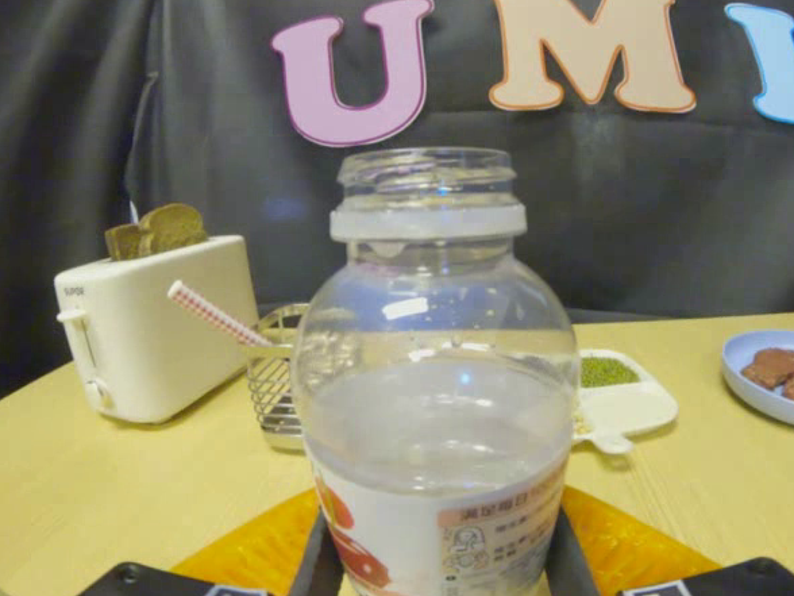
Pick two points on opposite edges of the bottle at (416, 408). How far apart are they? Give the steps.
Real size: about 5.9 cm
Endpoints: (297, 408), (574, 408)
Size in the image = 574 - 297 = 277 px
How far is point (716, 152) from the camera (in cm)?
54.9
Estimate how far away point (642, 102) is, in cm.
55.1
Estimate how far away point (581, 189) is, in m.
0.610
